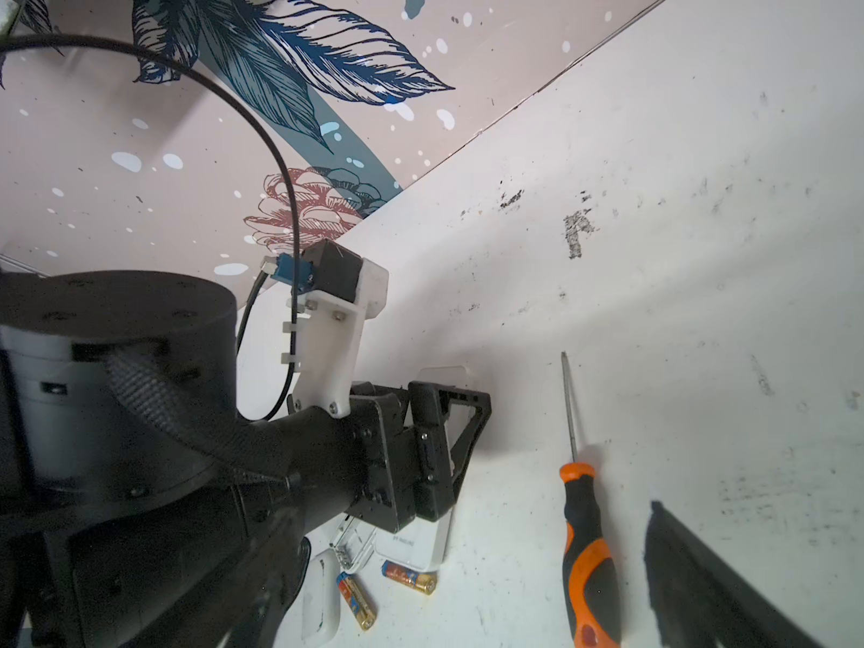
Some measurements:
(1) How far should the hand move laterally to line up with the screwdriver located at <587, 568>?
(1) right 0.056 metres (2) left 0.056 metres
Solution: (1) right 0.056 metres
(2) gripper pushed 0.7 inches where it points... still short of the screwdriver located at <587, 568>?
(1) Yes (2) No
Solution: (1) Yes
